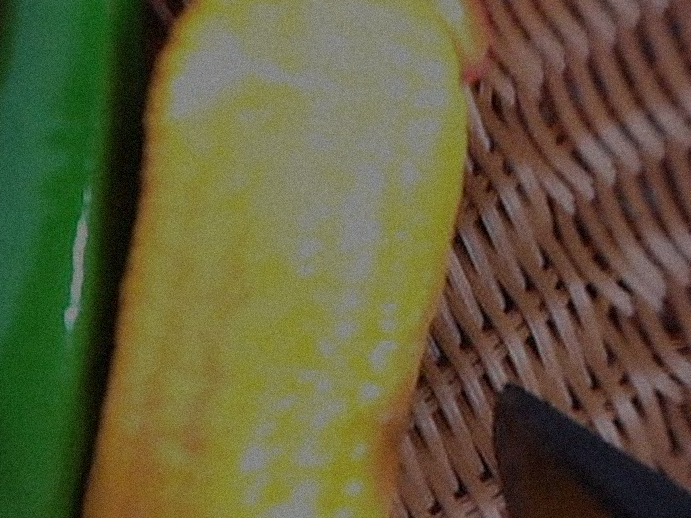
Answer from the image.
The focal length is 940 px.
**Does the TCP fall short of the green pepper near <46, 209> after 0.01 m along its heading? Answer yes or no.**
yes

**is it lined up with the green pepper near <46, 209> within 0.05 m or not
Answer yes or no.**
yes

